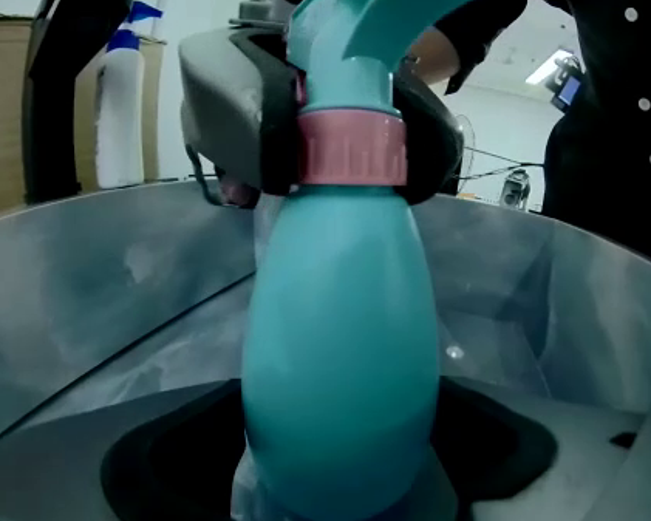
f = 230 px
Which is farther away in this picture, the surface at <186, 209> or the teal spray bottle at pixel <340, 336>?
the surface at <186, 209>
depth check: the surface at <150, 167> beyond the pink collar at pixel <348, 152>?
yes
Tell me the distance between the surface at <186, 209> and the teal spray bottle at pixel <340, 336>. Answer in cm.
22.5 centimetres
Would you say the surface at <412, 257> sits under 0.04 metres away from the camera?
no
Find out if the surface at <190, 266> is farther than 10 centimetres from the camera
yes
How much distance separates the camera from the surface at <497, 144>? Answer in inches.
98.9 inches
